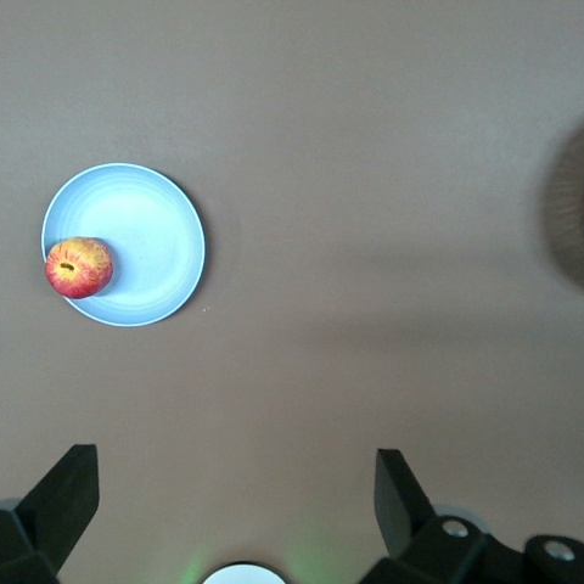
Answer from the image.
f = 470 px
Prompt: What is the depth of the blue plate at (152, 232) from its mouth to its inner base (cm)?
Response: 1.7 cm

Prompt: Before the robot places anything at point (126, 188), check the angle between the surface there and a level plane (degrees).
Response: 12°

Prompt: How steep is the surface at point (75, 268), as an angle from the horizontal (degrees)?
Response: 3°

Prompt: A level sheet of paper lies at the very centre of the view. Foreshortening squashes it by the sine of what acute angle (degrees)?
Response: 78°

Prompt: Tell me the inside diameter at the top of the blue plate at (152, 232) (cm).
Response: 18.6 cm

